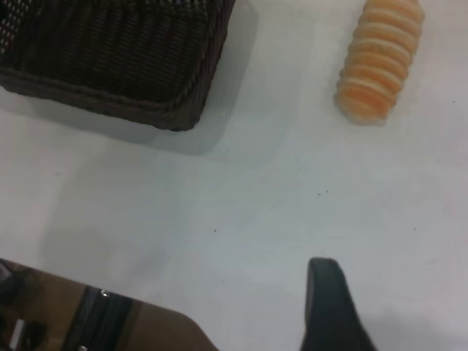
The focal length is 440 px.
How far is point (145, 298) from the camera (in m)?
0.455
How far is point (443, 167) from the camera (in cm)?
44.0
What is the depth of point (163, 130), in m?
0.505
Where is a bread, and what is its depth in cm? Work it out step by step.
Location: (380, 58)
Opposite edges: (348, 48), (409, 69)
Span in the image = √((409 - 348)² + (69 - 48)²) = 65 px
Physical span ≈ 6.4 cm
Depth = focal length × physical span / span in the image = 440 × 6.4 / 65 = 43.3 cm
